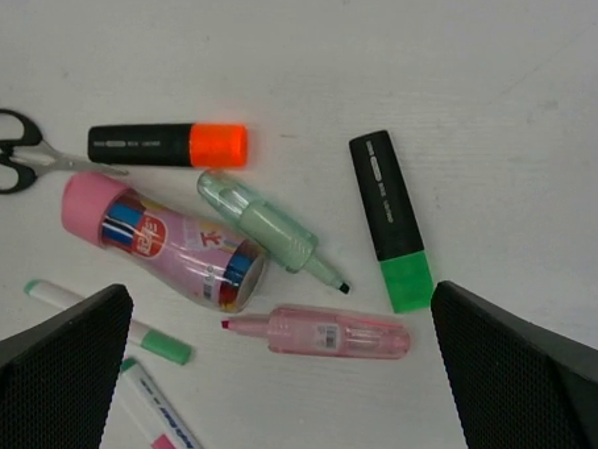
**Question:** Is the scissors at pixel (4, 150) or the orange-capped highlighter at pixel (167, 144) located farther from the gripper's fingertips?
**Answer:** scissors

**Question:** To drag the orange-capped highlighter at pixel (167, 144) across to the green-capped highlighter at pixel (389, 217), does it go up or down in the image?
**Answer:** down

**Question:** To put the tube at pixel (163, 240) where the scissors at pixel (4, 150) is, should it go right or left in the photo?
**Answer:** left

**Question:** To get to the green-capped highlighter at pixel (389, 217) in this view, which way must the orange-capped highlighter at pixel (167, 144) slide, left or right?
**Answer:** right

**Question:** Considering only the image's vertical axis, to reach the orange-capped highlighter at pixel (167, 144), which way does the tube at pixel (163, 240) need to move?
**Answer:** up

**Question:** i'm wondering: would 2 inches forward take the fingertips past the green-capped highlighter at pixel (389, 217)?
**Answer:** no

